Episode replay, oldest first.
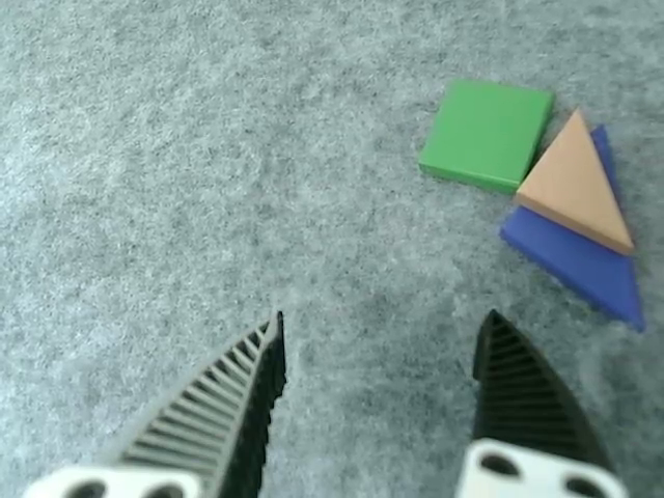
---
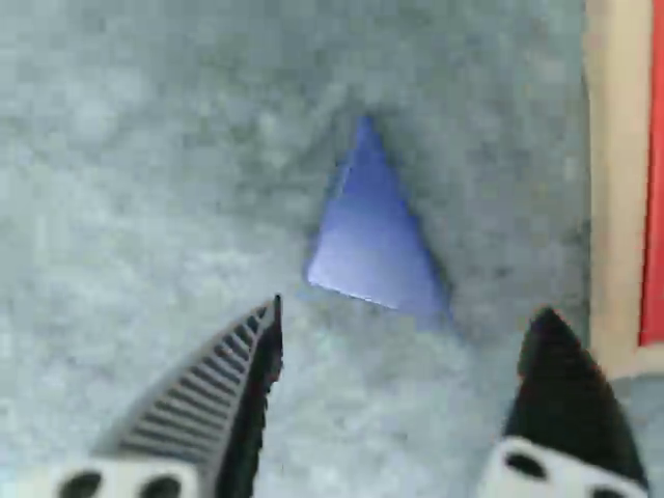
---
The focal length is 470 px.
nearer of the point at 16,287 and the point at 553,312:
point at 553,312
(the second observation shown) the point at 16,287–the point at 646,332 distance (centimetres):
19.3
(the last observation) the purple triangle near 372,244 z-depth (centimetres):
13.4
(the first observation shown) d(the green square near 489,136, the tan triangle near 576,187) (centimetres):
3.5
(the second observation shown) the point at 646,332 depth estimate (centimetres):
14.5
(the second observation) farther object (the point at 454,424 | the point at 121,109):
point at 454,424
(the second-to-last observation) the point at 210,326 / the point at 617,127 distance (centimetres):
16.0
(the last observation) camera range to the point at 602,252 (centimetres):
13.5
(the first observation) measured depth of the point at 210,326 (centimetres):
17.8
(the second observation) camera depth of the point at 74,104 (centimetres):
12.3
